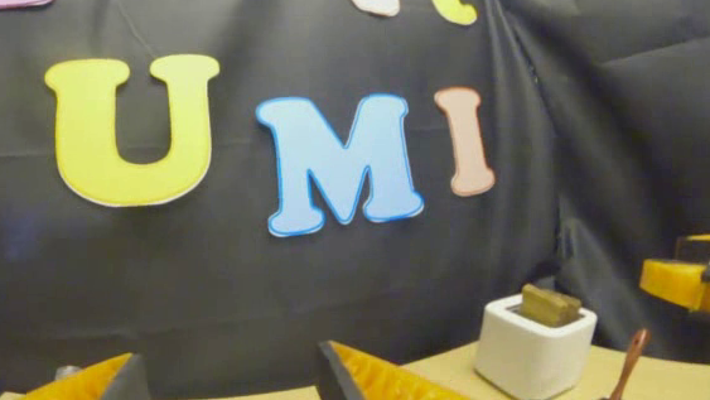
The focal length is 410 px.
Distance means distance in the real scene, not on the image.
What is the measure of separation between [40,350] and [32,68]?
2.140ft

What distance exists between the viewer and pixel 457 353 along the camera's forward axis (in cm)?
90.4

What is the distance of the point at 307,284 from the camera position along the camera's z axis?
0.83 m

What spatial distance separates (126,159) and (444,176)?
74.5 centimetres

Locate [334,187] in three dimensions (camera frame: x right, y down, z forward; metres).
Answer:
(-0.043, -0.030, 0.864)

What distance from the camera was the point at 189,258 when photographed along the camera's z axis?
714 mm

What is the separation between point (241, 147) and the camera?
2.535 feet

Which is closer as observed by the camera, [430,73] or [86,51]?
[86,51]

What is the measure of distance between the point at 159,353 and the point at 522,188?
1061 millimetres

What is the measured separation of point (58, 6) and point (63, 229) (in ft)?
1.80

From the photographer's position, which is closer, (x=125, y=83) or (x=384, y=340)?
(x=125, y=83)

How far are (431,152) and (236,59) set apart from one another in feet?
1.74

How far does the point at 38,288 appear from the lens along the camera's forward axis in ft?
1.83

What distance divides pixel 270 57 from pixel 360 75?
219 millimetres

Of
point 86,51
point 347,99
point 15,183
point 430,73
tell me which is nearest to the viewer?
point 15,183

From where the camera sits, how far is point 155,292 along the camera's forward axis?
67.7cm

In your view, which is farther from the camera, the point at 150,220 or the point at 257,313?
the point at 257,313

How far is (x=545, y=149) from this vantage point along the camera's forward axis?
3.702ft

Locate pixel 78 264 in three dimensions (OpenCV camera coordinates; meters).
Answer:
(-0.490, 0.151, 0.603)

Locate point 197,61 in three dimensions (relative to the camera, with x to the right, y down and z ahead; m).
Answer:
(-0.311, -0.322, 0.729)

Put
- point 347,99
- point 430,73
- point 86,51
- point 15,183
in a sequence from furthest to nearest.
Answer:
point 430,73 > point 347,99 > point 86,51 > point 15,183

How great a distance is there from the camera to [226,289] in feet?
2.46

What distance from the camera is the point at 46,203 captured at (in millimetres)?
573
